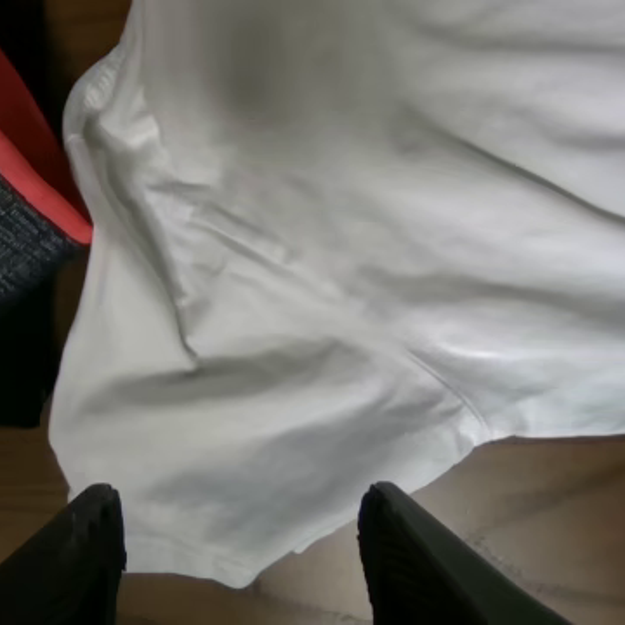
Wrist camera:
Prompt: how far sideways is the white cloth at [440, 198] from the tool tip
Use a full sentence.
Response: To line the gripper up with the white cloth, it needs to move 3.1 inches to the right.

Prompt: Along the approach axis only, how far from the fingertips to the white cloth? Use a full sentence.
Response: Only counting the approach direction, the white cloth is forward of the fingertip plane by 5.8 inches.

Prompt: Homework: in the wrist camera image, how far above or below the gripper axis is the white cloth? Use a full sentence.
Response: From the hand camera's perspective, the white cloth is offset from the gripper centerline by 0.6 inches up.

